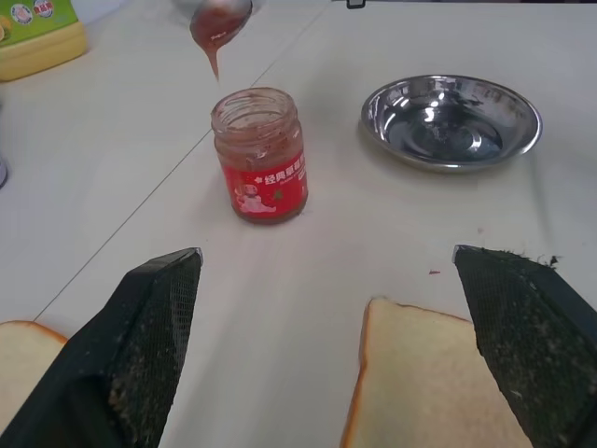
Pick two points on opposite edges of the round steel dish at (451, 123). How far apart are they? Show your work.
Actual span ≈ 14.0 cm
Endpoints: (359, 123), (542, 123)
Span in the image = 542 - 359 = 183 px
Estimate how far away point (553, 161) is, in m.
0.288
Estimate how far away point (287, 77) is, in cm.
42.9
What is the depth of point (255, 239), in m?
0.265
